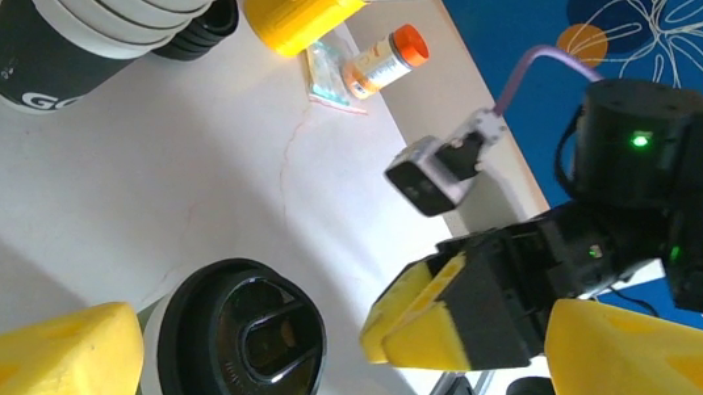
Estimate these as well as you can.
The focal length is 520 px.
Which direction, right or left, would a camera pan that heads away from the black lid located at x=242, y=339?
Answer:
right
In photo terms, if a rope tied to the black lid is pulled rightwards, does the black lid move away from the centre or toward the centre?
Answer:
toward the centre
